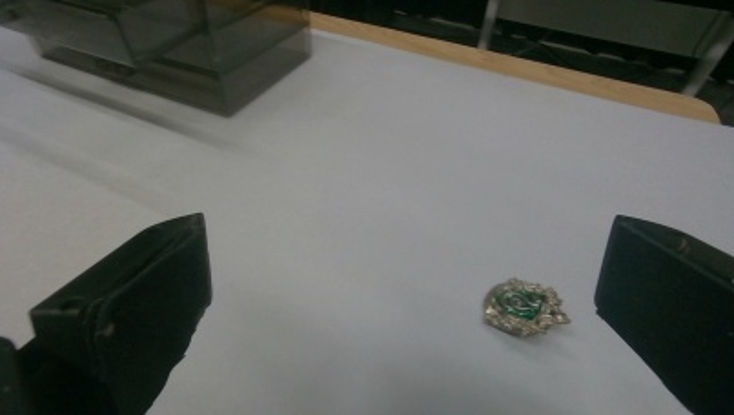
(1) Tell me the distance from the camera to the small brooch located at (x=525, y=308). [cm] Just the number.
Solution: 19.5
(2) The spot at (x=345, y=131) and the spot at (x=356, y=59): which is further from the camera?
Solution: spot at (x=356, y=59)
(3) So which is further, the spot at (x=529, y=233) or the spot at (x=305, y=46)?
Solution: spot at (x=305, y=46)
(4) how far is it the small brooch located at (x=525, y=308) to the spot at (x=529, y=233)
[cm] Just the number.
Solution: 6.7
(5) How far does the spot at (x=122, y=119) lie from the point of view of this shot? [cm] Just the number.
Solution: 31.5
